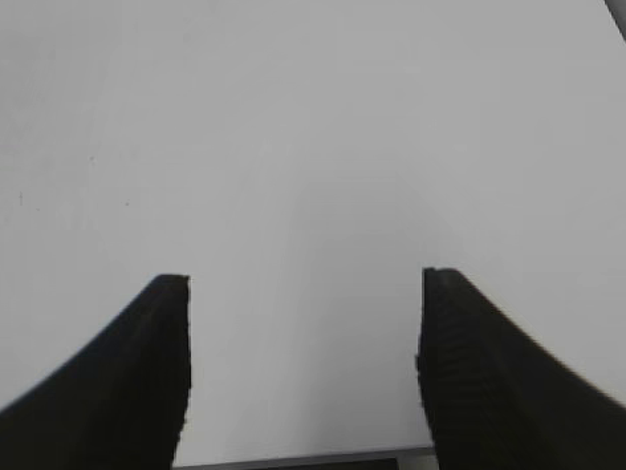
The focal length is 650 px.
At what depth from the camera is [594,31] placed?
485mm

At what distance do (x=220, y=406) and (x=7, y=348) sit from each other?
125mm

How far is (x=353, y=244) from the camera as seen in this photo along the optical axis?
1.297 ft

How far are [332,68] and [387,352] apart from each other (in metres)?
0.219

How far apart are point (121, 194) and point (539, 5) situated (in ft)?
1.138

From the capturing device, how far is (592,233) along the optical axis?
39.5 cm

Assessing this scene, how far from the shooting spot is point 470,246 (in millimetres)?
393

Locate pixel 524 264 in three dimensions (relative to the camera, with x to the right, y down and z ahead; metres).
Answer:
(0.124, 0.017, 0.385)

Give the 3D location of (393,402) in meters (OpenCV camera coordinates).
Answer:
(0.042, 0.087, 0.347)

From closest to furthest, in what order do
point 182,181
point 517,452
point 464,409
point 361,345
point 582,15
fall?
point 517,452
point 464,409
point 361,345
point 182,181
point 582,15

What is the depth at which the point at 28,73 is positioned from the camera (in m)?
0.479

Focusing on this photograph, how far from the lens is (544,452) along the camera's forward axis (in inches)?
2.70

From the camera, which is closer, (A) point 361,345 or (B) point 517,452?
(B) point 517,452

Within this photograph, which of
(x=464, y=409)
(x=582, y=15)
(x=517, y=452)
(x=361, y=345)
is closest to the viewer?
(x=517, y=452)

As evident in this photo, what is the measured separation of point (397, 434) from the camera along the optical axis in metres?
0.339

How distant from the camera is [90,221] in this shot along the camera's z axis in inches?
16.15

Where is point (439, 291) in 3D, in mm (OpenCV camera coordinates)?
(21, 9, 107)

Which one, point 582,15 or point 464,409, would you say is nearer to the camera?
point 464,409

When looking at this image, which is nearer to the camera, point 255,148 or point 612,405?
point 612,405

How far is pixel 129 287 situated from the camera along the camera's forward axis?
0.385 m

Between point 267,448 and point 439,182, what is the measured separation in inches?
7.55

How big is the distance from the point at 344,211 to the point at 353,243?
2.4 centimetres

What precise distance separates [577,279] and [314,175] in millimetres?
170
